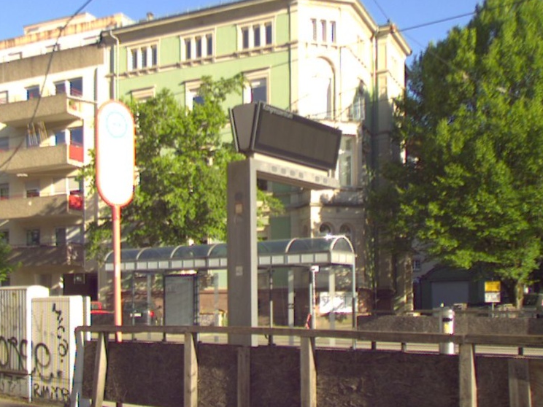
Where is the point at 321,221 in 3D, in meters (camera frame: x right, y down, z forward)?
(2.30, 0.86, 35.00)

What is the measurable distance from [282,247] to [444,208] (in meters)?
7.91

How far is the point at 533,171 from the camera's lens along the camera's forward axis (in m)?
29.8

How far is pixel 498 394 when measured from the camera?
5.57 meters

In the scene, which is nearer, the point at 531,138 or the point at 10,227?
the point at 531,138

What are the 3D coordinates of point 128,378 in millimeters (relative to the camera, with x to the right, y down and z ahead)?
(-1568, 1858, 7758)

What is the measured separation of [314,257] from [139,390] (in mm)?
11578

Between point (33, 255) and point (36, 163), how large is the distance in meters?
5.07

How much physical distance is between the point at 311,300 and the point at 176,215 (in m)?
11.1

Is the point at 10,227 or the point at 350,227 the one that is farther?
the point at 10,227

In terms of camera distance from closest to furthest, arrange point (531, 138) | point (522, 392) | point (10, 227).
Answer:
1. point (522, 392)
2. point (531, 138)
3. point (10, 227)

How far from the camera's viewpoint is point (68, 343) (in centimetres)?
834

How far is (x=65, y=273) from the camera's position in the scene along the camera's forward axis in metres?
40.8

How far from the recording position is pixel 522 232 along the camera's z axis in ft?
102

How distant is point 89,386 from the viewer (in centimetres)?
819

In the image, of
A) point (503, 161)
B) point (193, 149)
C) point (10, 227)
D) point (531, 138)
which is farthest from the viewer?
point (10, 227)

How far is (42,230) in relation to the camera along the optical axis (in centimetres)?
4172

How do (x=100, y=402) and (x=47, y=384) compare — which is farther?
(x=47, y=384)

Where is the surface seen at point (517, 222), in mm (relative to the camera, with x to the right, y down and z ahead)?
(9776, 814, 30623)

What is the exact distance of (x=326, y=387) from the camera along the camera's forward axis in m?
6.33

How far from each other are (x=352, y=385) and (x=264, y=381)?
924mm

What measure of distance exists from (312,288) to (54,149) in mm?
24382

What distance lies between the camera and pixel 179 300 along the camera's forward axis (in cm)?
2271
